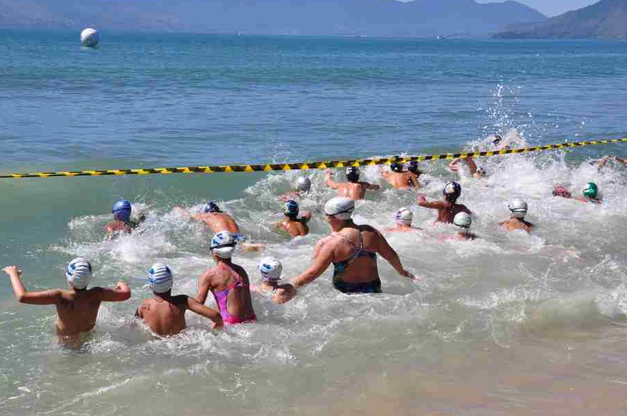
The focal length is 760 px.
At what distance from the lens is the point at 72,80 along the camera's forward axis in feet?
133

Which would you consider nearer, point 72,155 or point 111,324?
point 111,324

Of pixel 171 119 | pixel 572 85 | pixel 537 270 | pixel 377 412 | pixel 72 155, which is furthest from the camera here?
pixel 572 85

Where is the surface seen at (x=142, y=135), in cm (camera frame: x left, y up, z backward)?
(493, 210, -2171)

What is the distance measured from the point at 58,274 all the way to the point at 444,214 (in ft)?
18.2

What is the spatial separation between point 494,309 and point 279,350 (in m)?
2.58

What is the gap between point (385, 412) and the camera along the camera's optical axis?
5.84 metres

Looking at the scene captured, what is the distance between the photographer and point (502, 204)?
14.0 meters

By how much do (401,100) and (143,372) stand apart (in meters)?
28.8

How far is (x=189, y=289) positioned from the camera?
28.9ft

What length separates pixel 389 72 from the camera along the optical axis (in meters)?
55.4

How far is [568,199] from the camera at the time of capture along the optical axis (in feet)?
45.9

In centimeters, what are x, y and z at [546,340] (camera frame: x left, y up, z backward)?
(-226, -129, -740)

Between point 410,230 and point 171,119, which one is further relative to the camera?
point 171,119

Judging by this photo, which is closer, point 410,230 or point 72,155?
point 410,230

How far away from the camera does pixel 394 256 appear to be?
779 cm

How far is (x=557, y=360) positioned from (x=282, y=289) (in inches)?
105

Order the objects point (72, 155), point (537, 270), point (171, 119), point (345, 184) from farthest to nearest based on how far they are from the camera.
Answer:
point (171, 119) → point (72, 155) → point (345, 184) → point (537, 270)

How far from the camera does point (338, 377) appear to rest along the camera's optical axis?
6499mm

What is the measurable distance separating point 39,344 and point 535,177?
11700 millimetres

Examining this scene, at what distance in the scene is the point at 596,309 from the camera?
822cm

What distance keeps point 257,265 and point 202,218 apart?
1.85m

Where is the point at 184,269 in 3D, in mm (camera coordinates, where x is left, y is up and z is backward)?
(1673, -792, -9756)
